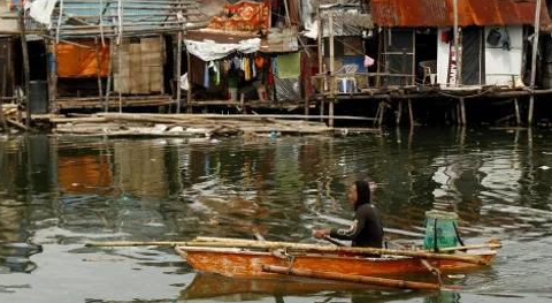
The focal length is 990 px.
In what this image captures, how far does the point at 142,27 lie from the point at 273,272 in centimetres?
1974

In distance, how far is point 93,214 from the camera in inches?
622

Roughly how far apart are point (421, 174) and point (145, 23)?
12.4 m

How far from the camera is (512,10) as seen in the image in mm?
30707

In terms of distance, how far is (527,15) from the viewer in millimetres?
30735

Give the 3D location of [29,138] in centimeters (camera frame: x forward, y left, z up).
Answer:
(2660, 656, 33)

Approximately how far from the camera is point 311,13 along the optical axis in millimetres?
31241

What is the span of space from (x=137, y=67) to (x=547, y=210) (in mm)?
16941

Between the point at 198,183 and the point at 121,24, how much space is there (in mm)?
11128

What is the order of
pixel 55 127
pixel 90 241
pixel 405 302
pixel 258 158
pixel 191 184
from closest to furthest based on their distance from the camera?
pixel 405 302
pixel 90 241
pixel 191 184
pixel 258 158
pixel 55 127

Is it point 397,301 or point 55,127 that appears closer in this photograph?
point 397,301

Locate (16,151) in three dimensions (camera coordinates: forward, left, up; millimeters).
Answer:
(24132, 6255, -2)

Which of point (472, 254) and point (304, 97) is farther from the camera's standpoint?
point (304, 97)

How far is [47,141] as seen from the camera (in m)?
26.1

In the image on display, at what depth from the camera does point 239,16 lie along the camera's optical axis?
3089cm

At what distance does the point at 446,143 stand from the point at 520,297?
15502mm

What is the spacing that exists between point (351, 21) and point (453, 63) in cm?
349

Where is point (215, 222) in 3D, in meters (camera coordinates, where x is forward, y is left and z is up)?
(15.06, 0.92, -1.08)

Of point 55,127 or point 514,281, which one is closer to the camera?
point 514,281

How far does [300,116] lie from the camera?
27.8 metres

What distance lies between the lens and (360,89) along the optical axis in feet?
97.5

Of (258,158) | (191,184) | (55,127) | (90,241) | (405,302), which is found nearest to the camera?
(405,302)

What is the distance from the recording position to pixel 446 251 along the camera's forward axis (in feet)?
37.5
